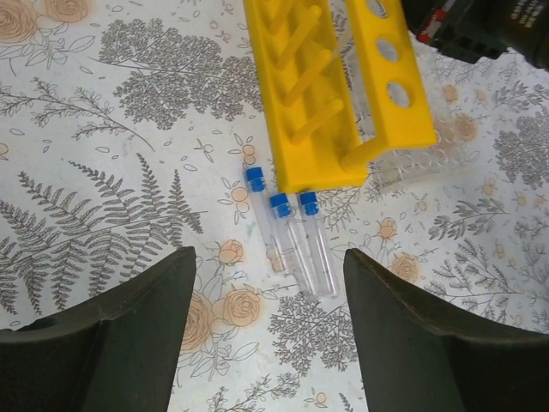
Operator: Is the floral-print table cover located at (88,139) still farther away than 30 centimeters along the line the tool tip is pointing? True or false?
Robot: false
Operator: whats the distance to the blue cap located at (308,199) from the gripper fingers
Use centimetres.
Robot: 14.2 centimeters
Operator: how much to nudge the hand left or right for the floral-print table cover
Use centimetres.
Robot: left 12.5 centimeters
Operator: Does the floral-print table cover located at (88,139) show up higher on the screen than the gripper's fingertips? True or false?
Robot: true
